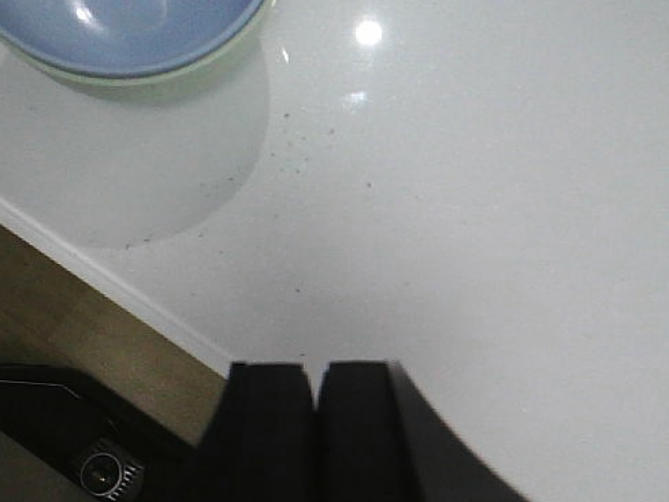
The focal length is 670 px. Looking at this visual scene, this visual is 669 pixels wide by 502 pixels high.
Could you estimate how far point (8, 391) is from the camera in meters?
0.933

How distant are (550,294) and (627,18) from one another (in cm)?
15.4

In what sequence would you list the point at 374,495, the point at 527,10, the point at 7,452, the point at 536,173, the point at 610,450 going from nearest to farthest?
the point at 374,495 → the point at 610,450 → the point at 536,173 → the point at 527,10 → the point at 7,452

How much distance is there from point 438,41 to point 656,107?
0.112 meters

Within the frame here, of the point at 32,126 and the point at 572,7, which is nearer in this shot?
the point at 32,126

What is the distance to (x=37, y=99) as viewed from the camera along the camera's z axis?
32.1cm

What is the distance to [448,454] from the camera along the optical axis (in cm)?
8.8

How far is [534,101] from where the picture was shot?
1.111 feet

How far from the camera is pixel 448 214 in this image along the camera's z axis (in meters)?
0.321

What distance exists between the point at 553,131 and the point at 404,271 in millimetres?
103

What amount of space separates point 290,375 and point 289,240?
0.209 meters

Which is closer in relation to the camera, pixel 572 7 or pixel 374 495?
pixel 374 495

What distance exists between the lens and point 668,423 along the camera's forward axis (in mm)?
305

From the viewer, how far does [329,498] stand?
0.276ft

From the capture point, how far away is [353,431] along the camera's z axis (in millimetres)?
96

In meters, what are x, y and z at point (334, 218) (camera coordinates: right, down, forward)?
(0.000, -0.015, 0.317)

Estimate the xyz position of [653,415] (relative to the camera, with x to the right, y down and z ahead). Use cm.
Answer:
(13.8, 7.1, 30.5)

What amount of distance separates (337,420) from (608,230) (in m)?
0.262

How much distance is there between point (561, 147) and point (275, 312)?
160 mm

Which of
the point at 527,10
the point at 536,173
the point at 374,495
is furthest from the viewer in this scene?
the point at 527,10

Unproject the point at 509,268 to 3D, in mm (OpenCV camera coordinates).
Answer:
(81, 8, 317)

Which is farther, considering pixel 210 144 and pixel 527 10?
pixel 527 10

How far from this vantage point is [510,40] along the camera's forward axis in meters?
0.346
